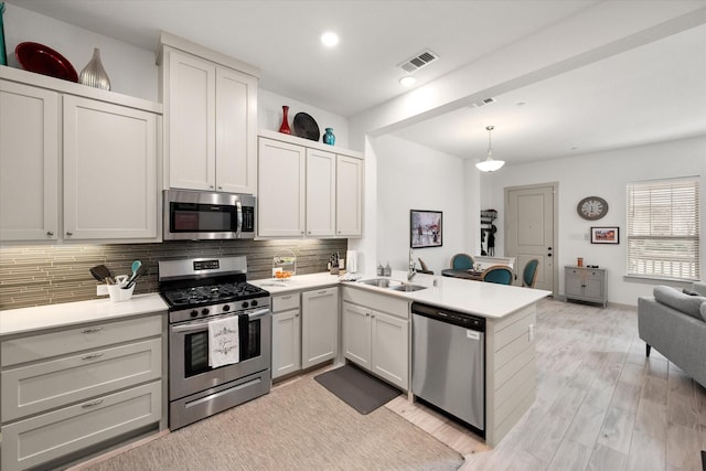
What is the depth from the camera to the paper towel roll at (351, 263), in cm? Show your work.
Edge pixels: (352, 250), (351, 273)
Actual size parallel to the image plane ≈ 29.0 cm
Size in pixels = √((352 − 351)² + (273 − 250)²) = 23 px
Focal length ≈ 290 px
Depth = focal length × actual size ÷ size in pixels = 290 × 29.0 ÷ 23 = 365.7 cm
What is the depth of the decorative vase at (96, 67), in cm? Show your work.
Edge pixels: (95, 47), (95, 88)
Actual size parallel to the image plane ≈ 29.4 cm
Size in pixels = 88 − 47 = 41 px
Depth = focal length × actual size ÷ size in pixels = 290 × 29.4 ÷ 41 = 208.0 cm
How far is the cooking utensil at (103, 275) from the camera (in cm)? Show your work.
Edge pixels: (89, 269), (114, 281)
Actual size parallel to the image plane ≈ 20.5 cm
Size in pixels = √((114 − 89)² + (281 − 269)²) = 28 px
Depth = focal length × actual size ÷ size in pixels = 290 × 20.5 ÷ 28 = 212.3 cm
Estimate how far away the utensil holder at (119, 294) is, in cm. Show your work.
Edge pixels: (107, 289), (134, 287)
Actual size parallel to the image plane ≈ 20.2 cm
Size in pixels = √((134 − 107)² + (289 − 287)²) = 27 px
Depth = focal length × actual size ÷ size in pixels = 290 × 20.2 ÷ 27 = 217.0 cm
